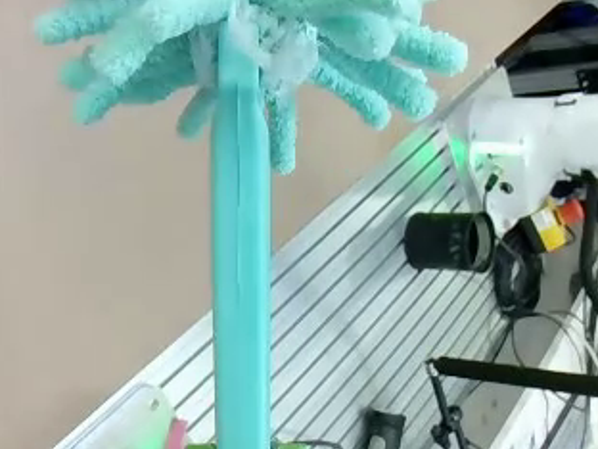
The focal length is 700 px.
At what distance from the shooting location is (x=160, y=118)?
47.7cm

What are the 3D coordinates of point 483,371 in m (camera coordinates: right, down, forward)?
(0.216, 0.164, 0.771)

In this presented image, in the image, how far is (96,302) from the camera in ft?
1.441

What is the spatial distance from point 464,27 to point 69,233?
559 millimetres

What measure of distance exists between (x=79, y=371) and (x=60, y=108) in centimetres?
17.1

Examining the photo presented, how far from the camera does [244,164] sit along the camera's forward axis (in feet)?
0.373

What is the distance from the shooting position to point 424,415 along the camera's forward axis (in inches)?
39.01

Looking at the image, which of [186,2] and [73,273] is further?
[73,273]

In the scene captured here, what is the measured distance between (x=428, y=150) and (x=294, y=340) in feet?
1.210

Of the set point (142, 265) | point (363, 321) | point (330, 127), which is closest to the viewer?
point (142, 265)

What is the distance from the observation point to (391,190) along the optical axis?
3.044ft

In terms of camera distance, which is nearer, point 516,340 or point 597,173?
point 597,173

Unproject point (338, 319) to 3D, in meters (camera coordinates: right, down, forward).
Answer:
(0.049, 0.115, 0.843)

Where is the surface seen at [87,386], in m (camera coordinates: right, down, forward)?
(-0.138, 0.106, 0.432)

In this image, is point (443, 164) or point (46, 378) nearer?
point (46, 378)

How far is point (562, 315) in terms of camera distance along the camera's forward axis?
3.832ft

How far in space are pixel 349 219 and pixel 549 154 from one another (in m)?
0.347

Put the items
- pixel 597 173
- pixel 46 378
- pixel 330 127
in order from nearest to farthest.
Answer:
pixel 46 378, pixel 330 127, pixel 597 173

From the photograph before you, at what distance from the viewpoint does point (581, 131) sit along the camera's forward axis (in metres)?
0.941

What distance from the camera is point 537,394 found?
1.053 metres

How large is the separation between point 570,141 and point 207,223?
0.654 meters

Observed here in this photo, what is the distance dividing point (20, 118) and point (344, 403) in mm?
584

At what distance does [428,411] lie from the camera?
99.7cm
